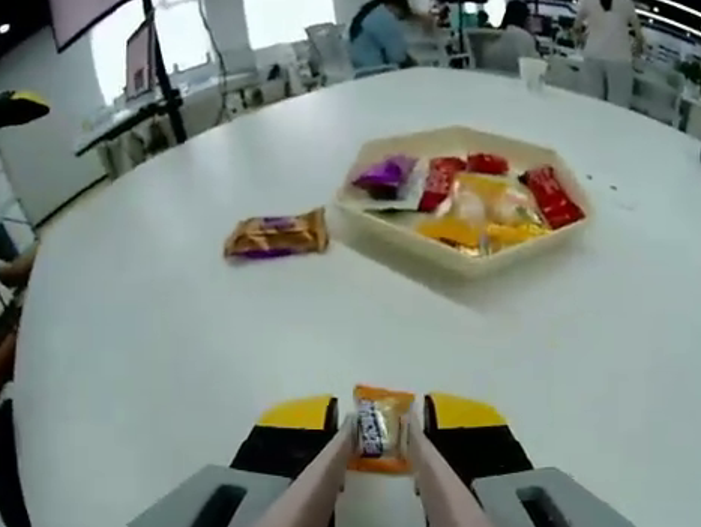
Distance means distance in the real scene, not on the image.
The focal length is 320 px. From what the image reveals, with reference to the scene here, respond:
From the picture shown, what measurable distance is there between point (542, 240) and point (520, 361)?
80 mm

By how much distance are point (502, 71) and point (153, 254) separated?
83.18 inches

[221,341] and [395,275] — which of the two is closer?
[221,341]

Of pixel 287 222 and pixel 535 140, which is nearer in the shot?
pixel 287 222

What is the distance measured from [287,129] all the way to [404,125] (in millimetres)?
195

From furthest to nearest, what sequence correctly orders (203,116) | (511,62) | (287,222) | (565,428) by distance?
(203,116), (511,62), (287,222), (565,428)

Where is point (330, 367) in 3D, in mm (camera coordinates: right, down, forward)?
(-11, 54, 161)

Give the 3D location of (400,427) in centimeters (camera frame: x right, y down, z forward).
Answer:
(1.8, 6.6, 11.5)

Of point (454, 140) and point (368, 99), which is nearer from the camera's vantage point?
point (454, 140)

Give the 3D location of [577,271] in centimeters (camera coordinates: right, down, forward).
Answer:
(15.5, 0.7, 17.9)

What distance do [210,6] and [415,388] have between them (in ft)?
16.84

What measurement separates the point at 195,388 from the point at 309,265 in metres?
0.12

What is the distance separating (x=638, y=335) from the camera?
130mm

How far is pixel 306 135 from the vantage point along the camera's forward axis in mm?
447

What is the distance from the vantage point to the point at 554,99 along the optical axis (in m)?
0.52

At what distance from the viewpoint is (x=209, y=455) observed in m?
0.13

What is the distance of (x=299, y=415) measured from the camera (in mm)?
88

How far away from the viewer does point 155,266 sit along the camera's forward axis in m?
0.25

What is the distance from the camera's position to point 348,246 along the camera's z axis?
0.23 m

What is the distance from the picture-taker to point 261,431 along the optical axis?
7.8 cm

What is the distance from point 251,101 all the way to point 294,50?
98.9 cm

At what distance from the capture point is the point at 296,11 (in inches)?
150.61

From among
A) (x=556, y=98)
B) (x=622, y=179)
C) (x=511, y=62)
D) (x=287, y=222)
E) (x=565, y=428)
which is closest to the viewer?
(x=565, y=428)
